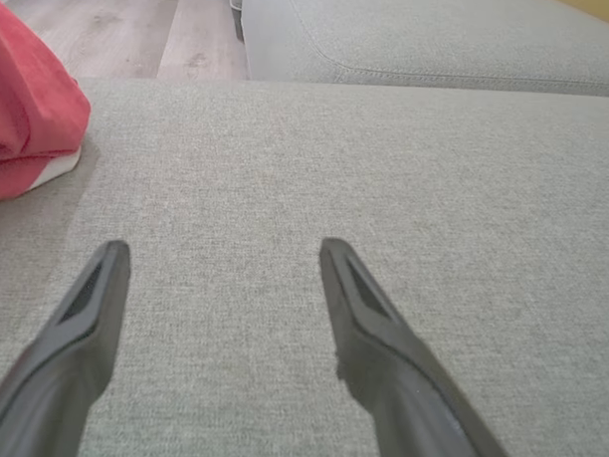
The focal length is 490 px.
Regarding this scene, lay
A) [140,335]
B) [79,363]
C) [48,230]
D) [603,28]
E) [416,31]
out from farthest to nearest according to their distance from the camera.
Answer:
[603,28] → [416,31] → [48,230] → [140,335] → [79,363]

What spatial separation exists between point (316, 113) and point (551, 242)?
169 millimetres

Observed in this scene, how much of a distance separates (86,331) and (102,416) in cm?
8.6

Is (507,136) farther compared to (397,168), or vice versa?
(507,136)

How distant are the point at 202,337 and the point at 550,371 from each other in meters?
0.124

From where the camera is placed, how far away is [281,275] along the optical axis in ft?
0.667

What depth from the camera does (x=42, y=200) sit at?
0.220 metres

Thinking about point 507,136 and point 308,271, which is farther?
point 507,136

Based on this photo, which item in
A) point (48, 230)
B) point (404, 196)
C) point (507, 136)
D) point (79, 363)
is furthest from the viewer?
point (507, 136)

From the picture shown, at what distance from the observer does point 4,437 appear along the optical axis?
0.192 ft

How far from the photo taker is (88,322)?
7.8 cm

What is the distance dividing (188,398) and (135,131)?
0.187 metres

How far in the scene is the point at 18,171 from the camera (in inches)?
8.48

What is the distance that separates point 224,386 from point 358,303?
0.293 feet

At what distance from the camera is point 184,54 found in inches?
61.29

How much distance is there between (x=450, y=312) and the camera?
20.2cm

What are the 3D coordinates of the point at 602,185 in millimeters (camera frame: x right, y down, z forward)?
(164, -24, 296)

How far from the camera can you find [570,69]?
64.7cm

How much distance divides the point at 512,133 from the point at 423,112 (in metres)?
0.060

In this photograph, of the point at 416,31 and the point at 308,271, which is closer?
the point at 308,271

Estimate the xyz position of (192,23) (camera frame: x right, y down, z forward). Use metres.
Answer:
(-0.436, -0.811, 1.855)

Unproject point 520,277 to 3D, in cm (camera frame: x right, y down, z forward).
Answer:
(9.1, 2.1, 22.3)

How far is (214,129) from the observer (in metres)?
0.300
